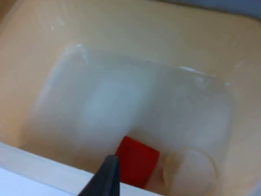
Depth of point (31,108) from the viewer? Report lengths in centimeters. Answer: approximately 38.8 cm
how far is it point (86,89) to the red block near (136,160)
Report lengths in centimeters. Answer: approximately 14.4 cm
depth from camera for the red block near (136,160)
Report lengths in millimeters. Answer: approximately 337 mm
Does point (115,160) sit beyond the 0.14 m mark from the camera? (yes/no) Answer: no
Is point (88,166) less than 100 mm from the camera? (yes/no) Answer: no
